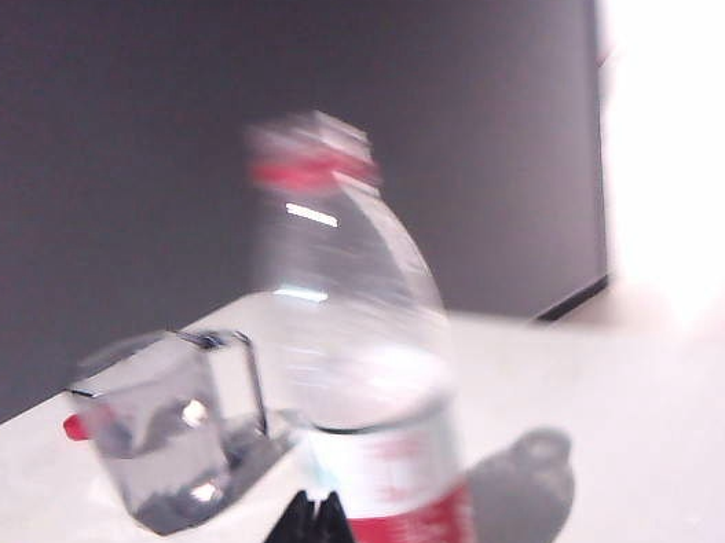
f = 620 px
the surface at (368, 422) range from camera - 0.227 m
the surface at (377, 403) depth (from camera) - 0.228 m
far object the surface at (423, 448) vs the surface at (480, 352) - The surface at (480, 352)
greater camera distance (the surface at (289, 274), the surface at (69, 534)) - The surface at (69, 534)
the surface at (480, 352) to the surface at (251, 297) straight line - 0.364 m
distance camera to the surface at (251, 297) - 0.797 m
